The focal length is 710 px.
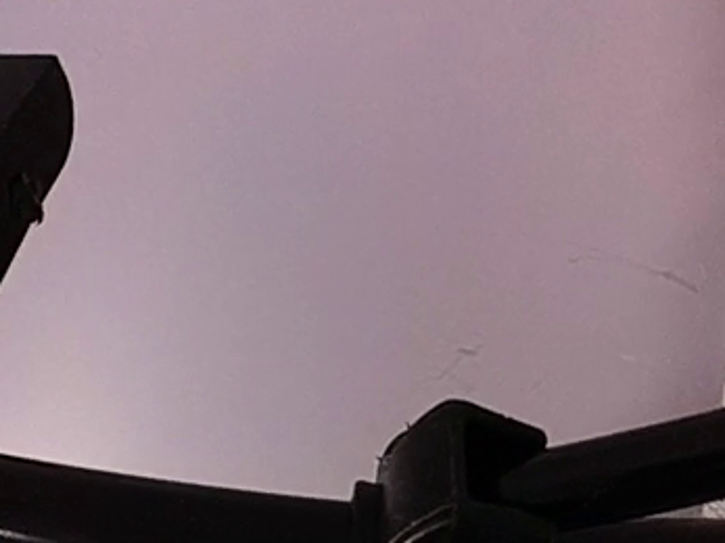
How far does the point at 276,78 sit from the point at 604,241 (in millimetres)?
308

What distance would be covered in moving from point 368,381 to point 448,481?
19.62 inches

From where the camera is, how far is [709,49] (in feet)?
1.888

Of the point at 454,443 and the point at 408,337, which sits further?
the point at 408,337

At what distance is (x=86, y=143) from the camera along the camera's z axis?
0.578 meters

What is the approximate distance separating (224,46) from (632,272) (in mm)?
397

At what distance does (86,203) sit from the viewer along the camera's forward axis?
58.0cm

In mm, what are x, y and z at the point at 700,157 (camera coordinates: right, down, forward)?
(299, -105, 579)

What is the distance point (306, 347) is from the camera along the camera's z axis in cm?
58.4

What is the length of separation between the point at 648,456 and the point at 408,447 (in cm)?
3.5

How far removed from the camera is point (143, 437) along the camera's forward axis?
587 millimetres

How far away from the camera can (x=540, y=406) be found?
23.02 inches

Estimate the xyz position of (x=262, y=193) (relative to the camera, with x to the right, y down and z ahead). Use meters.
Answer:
(-0.082, -0.064, 0.580)

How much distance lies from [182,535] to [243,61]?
518 mm

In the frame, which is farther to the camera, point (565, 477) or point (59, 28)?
point (59, 28)

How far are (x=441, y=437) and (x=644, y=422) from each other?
1.817 ft

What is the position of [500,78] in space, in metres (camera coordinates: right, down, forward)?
(0.114, -0.164, 0.577)

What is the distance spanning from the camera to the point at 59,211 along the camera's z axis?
1.902 ft

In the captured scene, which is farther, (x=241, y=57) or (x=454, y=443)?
(x=241, y=57)

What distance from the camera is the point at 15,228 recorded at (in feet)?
0.835

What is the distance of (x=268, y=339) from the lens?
22.98 inches
